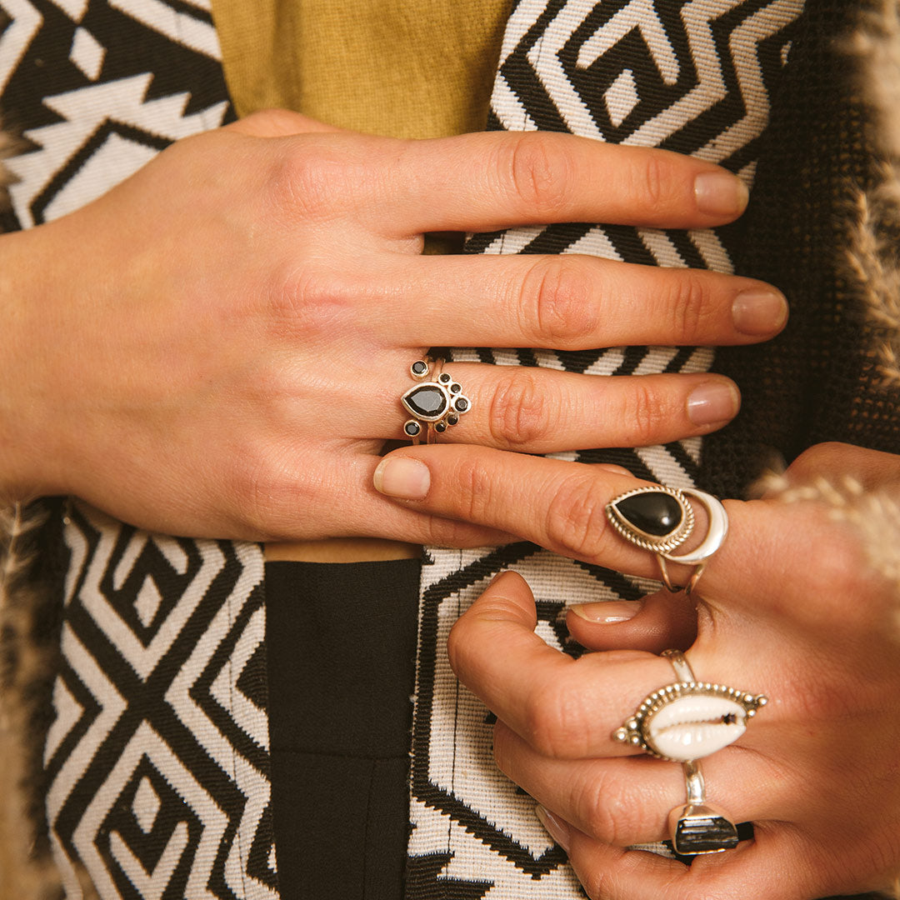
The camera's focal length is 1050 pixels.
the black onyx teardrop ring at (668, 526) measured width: 18 mm
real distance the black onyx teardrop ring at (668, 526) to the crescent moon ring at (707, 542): 8 mm
